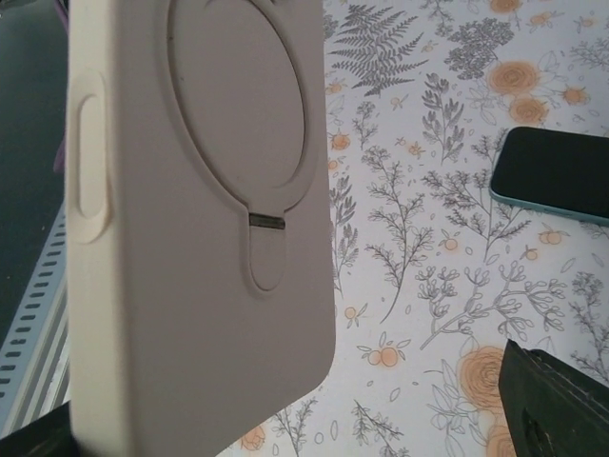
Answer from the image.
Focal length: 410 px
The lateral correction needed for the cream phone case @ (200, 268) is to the left.
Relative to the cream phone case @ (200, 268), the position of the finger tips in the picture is lower.
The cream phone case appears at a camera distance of 7.5 centimeters.
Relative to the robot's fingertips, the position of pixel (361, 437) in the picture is lower.
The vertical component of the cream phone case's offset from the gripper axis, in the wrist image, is 3.3 centimeters up.
